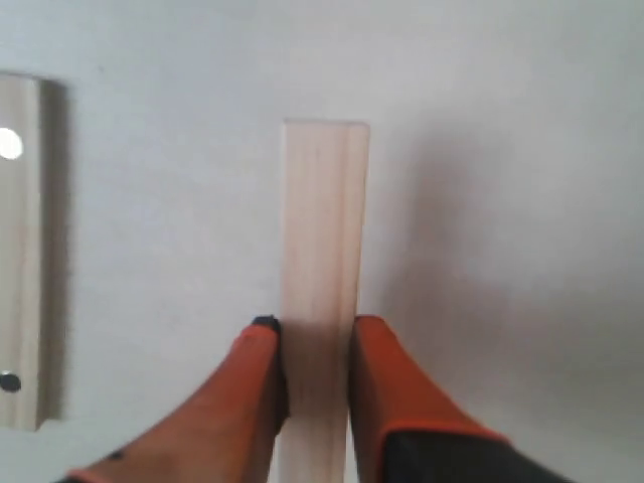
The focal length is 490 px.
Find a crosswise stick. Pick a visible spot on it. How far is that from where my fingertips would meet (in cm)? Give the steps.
Where the fingertips would meet: pixel (318, 353), depth ≈ 12.0 cm
Crosswise stick: pixel (327, 153), depth ≈ 9.4 cm
Ahead = object depth − fingertip depth = 9.4 − 12.0 = -2.6 cm
Right of the fingertips ≈ 0.2 cm
Down from the fingertips ≈ -4.5 cm
Straight-line distance = √(ahead² + right² + down²) = √((-2.6)² + 0.2² + (-4.5)²) = 5.2 cm
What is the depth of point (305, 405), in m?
0.078
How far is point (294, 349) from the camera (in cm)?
10.1
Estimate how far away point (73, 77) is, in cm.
13.5
